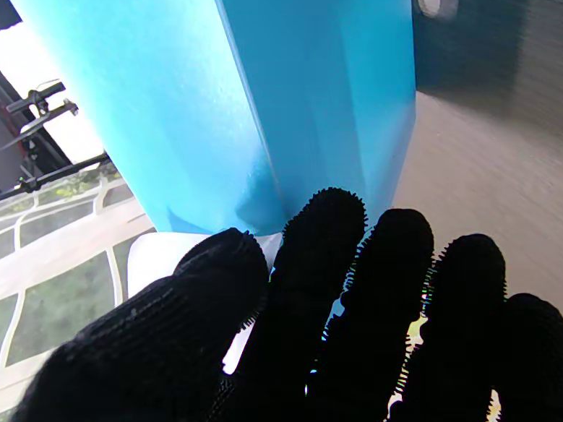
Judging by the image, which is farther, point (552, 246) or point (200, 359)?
point (552, 246)

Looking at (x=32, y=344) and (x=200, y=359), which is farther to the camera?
(x=32, y=344)

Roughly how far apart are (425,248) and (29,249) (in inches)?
31.14

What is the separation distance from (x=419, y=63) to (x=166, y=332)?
0.340 metres

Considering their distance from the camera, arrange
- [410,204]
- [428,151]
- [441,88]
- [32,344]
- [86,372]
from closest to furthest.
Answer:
[86,372] < [441,88] < [428,151] < [410,204] < [32,344]

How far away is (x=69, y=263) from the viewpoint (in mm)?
672

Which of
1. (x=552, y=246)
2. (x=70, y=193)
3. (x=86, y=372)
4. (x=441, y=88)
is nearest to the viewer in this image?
(x=86, y=372)

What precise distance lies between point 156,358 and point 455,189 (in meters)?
0.360

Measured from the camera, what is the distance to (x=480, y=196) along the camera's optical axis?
0.339m

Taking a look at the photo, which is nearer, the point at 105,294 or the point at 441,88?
the point at 441,88

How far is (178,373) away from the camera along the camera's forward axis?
2.57 inches

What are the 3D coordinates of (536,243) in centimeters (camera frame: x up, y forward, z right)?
(-2.5, 29.8, 19.8)

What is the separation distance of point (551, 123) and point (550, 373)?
208mm

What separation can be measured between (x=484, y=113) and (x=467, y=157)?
0.048m

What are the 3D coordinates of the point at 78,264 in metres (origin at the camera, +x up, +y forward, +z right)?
(-0.091, 0.665, -0.339)

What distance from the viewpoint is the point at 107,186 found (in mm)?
848

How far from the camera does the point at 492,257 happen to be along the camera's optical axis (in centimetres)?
10.6

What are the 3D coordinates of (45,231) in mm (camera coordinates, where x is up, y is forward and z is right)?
(-40, 757, -445)

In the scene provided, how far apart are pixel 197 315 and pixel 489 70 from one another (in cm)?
27.9

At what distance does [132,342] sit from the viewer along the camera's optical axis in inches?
2.52

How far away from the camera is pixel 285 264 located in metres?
0.104

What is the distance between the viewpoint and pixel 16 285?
2.130 feet

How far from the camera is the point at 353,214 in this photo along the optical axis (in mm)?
110
